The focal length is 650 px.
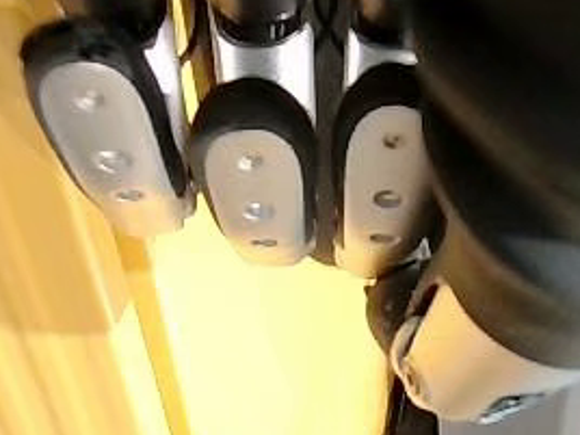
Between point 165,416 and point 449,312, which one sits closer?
point 449,312

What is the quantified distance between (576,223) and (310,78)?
0.045 metres

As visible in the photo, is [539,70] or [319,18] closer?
[539,70]

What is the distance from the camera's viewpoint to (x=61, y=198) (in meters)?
0.114

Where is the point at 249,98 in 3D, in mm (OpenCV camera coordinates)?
(-5, -16, 90)

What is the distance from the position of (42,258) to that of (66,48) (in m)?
0.048

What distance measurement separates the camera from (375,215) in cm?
9.9

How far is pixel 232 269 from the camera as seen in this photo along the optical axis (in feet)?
0.562

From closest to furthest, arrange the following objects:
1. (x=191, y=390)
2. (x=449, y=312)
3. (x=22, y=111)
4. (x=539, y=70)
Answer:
(x=539, y=70) < (x=449, y=312) < (x=22, y=111) < (x=191, y=390)

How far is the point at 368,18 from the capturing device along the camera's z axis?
0.085 metres

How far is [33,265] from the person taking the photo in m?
0.119

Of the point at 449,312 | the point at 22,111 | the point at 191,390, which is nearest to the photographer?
the point at 449,312

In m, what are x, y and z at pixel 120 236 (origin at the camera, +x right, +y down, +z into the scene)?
(-0.031, 0.004, 0.121)

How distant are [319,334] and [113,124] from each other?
0.601ft

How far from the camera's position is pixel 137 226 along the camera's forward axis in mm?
111

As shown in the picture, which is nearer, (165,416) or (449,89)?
(449,89)

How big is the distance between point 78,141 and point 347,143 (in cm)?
3.7

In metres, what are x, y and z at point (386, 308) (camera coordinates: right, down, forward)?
(0.016, 0.015, 0.104)

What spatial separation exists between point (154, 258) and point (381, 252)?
4.8 centimetres

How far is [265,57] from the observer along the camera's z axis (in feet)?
0.308

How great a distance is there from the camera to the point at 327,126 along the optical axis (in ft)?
0.326

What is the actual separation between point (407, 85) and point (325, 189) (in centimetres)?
2.6

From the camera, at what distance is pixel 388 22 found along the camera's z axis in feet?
0.275
